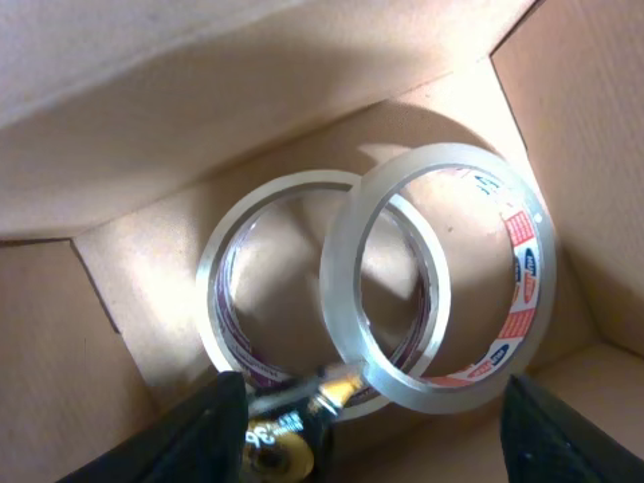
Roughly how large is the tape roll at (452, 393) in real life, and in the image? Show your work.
True size ≈ 8.9 cm
Opposite edges: (438, 144), (438, 412)
Apparent size = 412 - 144 = 268 px
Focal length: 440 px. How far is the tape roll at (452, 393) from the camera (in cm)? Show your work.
Depth = focal length × true size / apparent size = 440 × 8.9 / 268 = 14.6 cm
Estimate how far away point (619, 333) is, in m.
0.167
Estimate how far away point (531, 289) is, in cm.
17.4
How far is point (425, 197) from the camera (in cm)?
17.9
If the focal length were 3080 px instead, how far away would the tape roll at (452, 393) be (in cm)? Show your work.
Depth = focal length × true size / apparent size = 3080 × 8.9 / 268 = 102.3 cm
